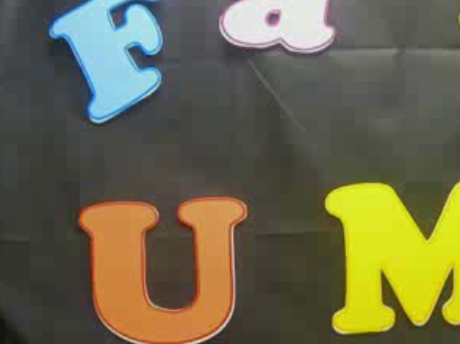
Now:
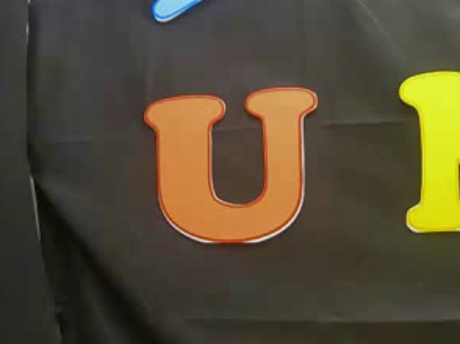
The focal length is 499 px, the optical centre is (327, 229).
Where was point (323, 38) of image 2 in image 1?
[253, 148]
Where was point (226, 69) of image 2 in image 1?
[159, 176]
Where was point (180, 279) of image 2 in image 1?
out of view
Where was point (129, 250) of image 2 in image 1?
out of view
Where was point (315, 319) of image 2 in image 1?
out of view
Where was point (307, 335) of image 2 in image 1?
out of view
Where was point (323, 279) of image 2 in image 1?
out of view
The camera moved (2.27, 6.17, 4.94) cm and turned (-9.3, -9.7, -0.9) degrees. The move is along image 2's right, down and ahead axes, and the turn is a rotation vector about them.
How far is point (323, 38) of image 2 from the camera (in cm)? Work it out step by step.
Match in image 1: (253, 148)
Lens distortion: too large to triangulate
Estimated depth ≈ 79.6 cm
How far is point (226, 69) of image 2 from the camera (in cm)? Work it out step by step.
Match in image 1: (159, 176)
Lens distortion: too large to triangulate
Estimated depth ≈ 82.4 cm
